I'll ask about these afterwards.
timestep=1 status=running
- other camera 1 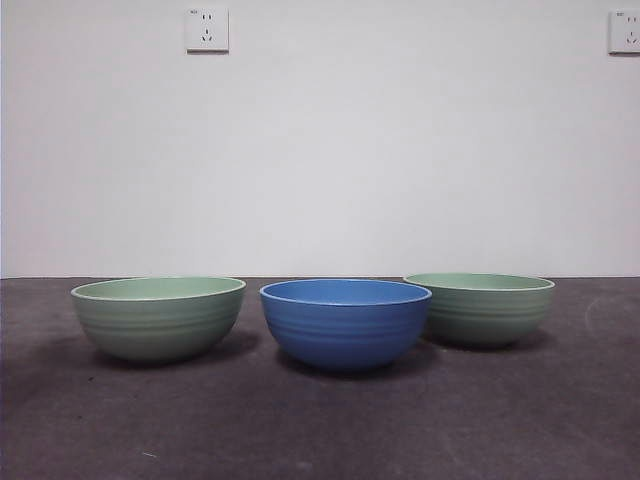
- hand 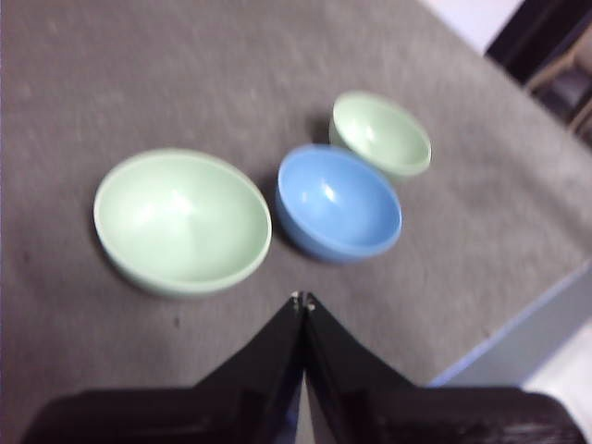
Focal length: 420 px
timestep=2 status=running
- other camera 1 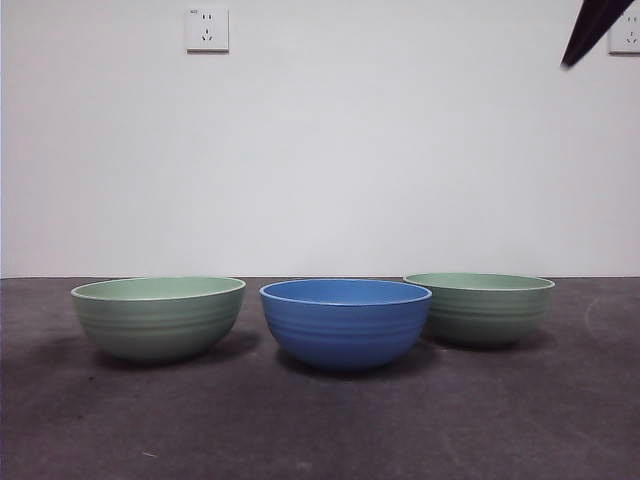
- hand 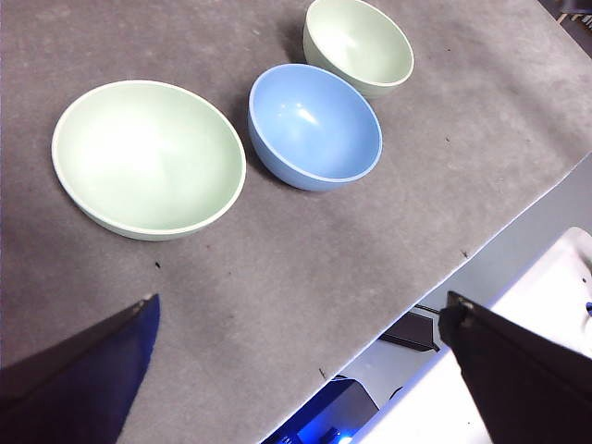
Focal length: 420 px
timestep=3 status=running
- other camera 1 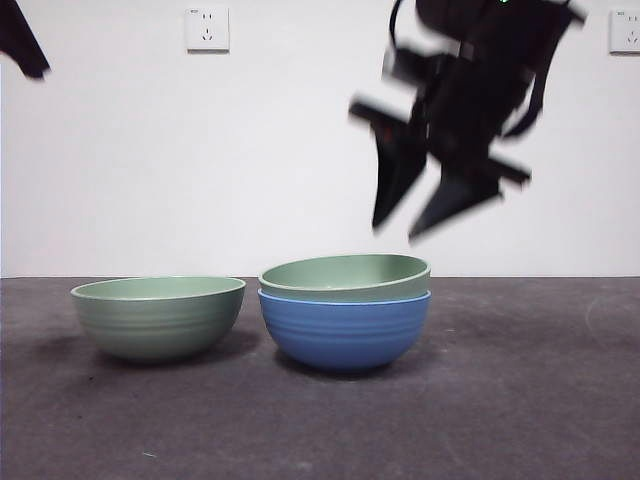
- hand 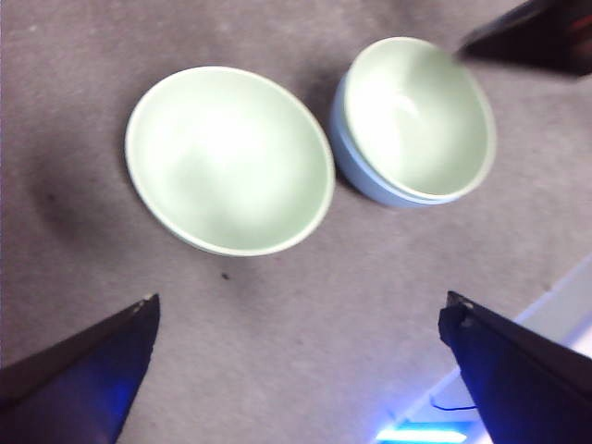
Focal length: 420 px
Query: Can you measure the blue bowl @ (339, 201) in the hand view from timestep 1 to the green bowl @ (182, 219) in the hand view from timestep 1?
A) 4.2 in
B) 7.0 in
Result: B) 7.0 in
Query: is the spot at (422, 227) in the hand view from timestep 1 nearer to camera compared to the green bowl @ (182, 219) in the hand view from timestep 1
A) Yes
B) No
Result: B) No
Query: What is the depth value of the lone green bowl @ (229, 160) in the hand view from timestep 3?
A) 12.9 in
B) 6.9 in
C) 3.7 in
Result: A) 12.9 in
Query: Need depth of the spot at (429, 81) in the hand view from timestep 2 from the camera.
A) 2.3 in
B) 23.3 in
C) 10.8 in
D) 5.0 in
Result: B) 23.3 in
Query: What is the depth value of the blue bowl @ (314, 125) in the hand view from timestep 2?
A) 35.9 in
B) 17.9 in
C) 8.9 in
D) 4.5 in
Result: B) 17.9 in
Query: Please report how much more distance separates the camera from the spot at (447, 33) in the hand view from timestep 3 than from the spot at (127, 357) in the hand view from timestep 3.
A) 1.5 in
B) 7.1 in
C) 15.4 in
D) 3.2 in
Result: C) 15.4 in
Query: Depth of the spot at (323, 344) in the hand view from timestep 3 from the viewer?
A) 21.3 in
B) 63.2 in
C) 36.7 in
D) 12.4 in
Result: D) 12.4 in
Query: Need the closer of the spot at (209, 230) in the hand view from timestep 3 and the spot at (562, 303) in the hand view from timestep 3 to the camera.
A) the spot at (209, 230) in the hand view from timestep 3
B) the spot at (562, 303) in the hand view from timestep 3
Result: A) the spot at (209, 230) in the hand view from timestep 3
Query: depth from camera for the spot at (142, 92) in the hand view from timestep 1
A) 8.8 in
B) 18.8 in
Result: B) 18.8 in
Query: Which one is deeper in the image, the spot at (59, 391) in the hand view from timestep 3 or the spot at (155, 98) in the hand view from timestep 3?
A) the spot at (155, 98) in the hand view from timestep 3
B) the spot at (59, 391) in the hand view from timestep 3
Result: A) the spot at (155, 98) in the hand view from timestep 3
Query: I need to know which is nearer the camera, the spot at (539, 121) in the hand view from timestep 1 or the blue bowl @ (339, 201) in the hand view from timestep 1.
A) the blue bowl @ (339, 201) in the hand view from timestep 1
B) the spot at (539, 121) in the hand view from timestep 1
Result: A) the blue bowl @ (339, 201) in the hand view from timestep 1
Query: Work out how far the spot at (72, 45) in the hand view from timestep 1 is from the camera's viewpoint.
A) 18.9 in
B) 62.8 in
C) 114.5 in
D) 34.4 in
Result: A) 18.9 in
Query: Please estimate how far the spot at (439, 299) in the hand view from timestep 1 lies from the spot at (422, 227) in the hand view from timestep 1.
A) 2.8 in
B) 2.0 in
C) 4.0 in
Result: C) 4.0 in
